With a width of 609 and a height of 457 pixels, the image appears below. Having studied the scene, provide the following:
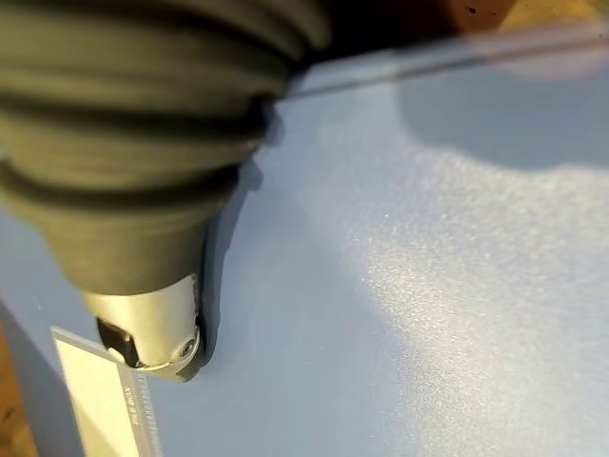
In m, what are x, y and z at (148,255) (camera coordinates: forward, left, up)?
(0.072, 0.034, -0.003)

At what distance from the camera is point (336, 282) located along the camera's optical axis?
8.5cm

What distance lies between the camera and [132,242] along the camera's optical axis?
2.65 inches

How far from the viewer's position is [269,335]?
0.102 metres

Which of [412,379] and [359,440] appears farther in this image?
[359,440]

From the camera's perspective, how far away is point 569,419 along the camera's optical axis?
64 millimetres

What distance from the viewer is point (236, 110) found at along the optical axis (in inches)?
2.37

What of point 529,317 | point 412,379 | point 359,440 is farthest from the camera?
point 359,440

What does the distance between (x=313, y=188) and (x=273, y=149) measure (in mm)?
14

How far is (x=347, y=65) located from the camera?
0.064 meters

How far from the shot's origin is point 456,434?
82 millimetres

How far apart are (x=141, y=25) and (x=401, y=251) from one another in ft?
0.215

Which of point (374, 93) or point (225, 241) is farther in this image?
point (225, 241)

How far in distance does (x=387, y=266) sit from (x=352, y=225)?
0.045ft

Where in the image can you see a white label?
(96, 405)

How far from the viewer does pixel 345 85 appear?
0.214 feet

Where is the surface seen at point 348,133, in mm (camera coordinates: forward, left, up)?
(68, -13, 25)
